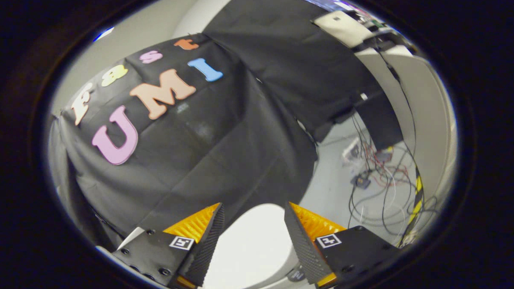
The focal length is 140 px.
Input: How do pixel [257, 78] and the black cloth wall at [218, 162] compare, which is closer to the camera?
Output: The black cloth wall at [218, 162]
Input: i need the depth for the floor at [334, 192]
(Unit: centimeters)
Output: About 65.4 centimeters
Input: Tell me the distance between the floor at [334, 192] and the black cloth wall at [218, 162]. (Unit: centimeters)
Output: About 67.4 centimeters
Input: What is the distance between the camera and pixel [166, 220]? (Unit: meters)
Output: About 0.488 meters
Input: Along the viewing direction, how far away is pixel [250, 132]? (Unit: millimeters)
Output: About 903 millimeters
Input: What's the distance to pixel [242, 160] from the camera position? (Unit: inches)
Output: About 32.0 inches
